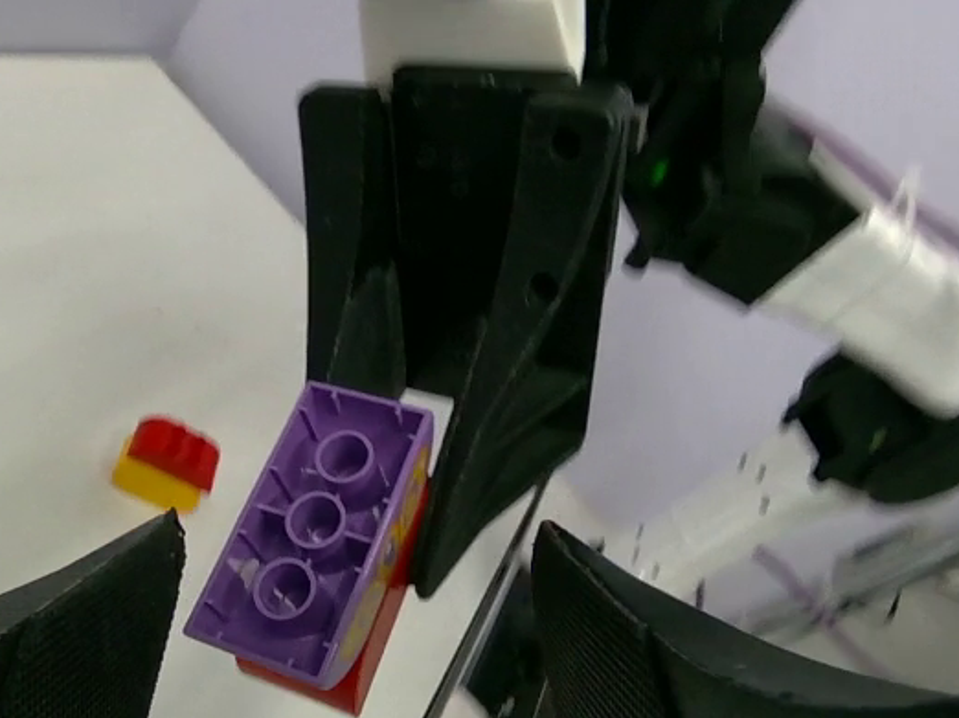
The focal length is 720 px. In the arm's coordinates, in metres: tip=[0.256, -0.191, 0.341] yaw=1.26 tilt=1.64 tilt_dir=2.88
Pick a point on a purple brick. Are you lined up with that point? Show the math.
Purple brick: at (293, 592)
Where the gripper would land if it went straight down: (352, 530)
Gap right in the picture: about -0.004 m
Gap up in the picture: about -0.010 m
Picture right, in the arm's axes = (cos(yaw), sin(yaw)) = (cos(1.26), sin(1.26)) = (0.306, 0.952)
Picture up, in the arm's axes = (-sin(yaw), cos(yaw)) = (-0.952, 0.306)
Move = gap right * picture right + gap up * picture up = -0.004 * (0.306, 0.952) + (-0.010) * (-0.952, 0.306) = (0.008, -0.007) m
Target = tip + move = (0.256, -0.191) + (0.008, -0.007) = (0.264, -0.198) m
Distance to move = sqrt(0.008^2 + (-0.007)^2) = 0.011 m
Lined up (within 0.02 m)? 0.011 < 0.02, so yes
